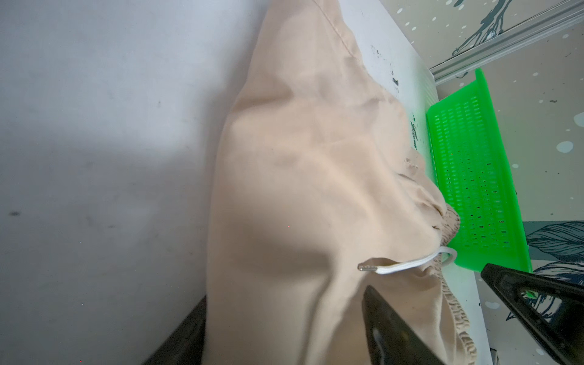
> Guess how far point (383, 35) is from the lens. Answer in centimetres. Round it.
Point (383, 35) sits about 34 cm away.
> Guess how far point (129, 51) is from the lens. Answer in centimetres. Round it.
Point (129, 51) sits about 9 cm away.
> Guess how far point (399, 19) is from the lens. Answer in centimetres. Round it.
Point (399, 19) sits about 46 cm away.
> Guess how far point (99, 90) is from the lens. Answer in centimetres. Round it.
Point (99, 90) sits about 8 cm away.
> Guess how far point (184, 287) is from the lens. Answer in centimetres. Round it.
Point (184, 287) sits about 9 cm away.
